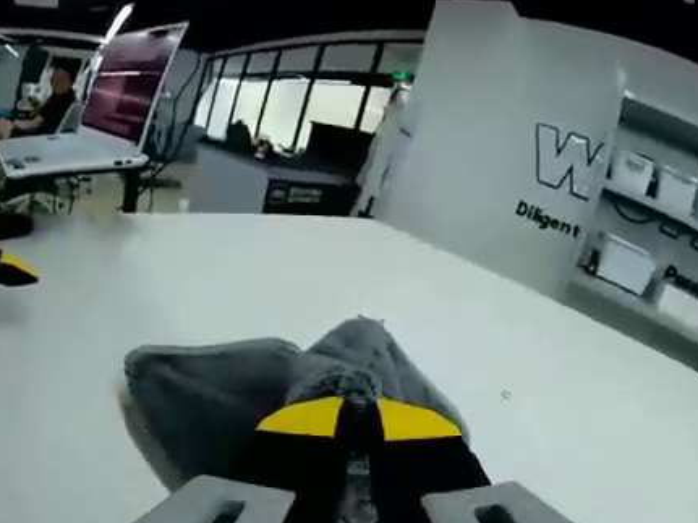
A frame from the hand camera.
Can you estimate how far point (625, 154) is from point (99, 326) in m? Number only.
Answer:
2.33
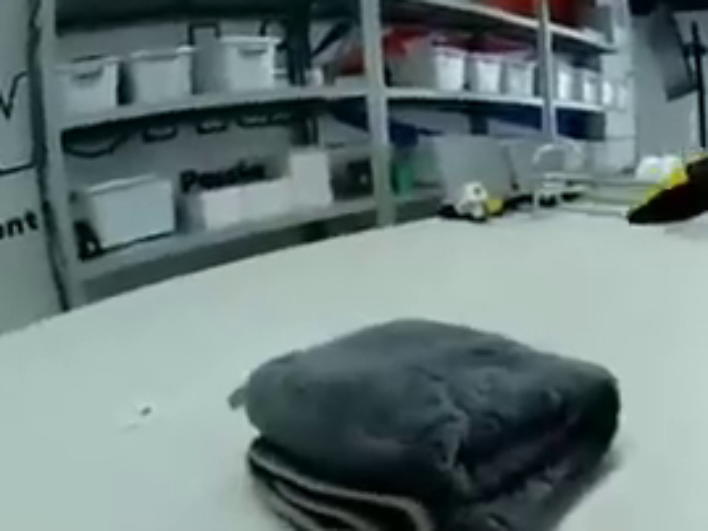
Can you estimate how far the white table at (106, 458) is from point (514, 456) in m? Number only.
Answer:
0.32
